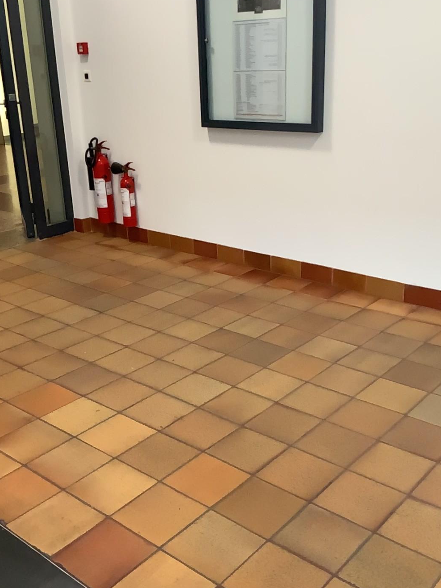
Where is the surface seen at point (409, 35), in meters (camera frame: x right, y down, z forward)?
(1.03, -1.40, 3.70)

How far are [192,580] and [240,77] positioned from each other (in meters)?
3.37

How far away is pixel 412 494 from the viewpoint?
7.87 ft

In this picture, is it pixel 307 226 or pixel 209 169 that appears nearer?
pixel 307 226

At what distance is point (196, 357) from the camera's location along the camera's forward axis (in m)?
3.49

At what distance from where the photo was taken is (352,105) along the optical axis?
4.05 meters

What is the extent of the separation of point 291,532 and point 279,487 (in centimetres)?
24

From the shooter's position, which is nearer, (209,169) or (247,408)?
(247,408)

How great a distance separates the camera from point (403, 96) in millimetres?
3820

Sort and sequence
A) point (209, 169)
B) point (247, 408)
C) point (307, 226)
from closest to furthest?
point (247, 408) → point (307, 226) → point (209, 169)

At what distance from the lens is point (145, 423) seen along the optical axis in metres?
2.88

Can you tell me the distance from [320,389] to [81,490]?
123 centimetres

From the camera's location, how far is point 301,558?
2113 millimetres

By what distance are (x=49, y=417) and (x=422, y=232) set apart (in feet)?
7.83

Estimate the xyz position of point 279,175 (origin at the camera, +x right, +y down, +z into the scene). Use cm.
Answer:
(39, -79, 454)

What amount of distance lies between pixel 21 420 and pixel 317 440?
127 centimetres

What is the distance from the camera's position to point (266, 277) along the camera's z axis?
4.63 meters

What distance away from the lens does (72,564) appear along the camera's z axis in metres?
2.11

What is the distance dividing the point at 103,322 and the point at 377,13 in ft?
7.65

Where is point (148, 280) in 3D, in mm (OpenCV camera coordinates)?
(-492, -90, 4620)

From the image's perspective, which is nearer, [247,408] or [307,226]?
[247,408]

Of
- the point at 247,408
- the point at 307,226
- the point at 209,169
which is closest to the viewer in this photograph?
the point at 247,408

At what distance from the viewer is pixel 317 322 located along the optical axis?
390cm
